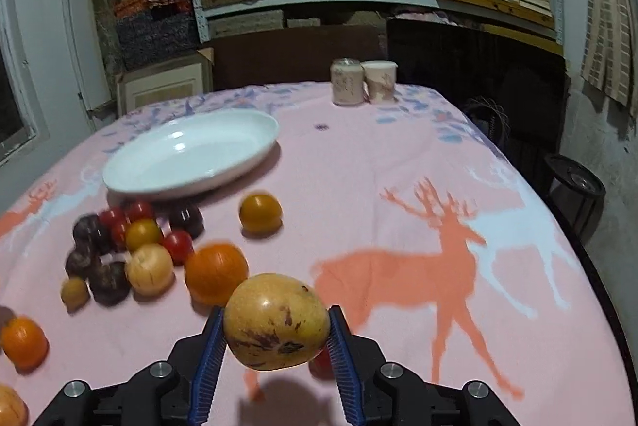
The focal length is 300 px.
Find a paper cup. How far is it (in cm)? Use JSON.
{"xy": [379, 72], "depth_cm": 48.8}
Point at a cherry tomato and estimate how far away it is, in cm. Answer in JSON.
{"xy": [177, 241], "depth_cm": 24.8}
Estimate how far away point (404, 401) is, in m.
0.063
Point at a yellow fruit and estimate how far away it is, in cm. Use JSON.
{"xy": [277, 322], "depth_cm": 10.1}
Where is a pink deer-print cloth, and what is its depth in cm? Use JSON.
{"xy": [411, 225], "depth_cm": 25.5}
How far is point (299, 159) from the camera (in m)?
0.380
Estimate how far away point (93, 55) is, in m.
1.256
